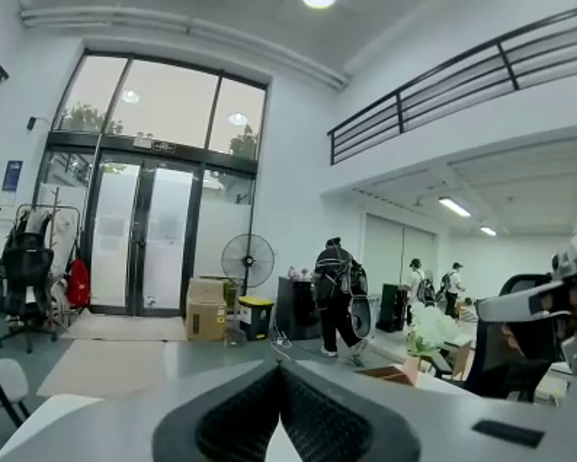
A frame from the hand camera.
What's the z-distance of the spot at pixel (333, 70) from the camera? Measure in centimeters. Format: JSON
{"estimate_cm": 379.2}

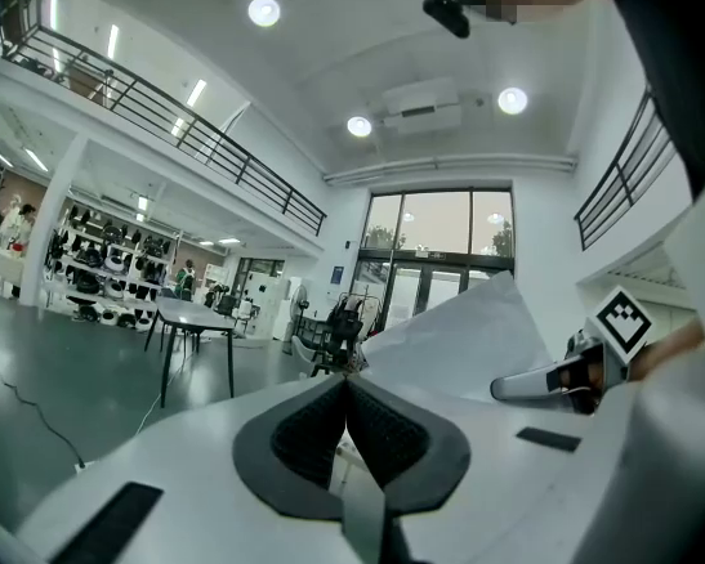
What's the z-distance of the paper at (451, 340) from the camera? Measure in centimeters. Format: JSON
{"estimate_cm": 20.6}

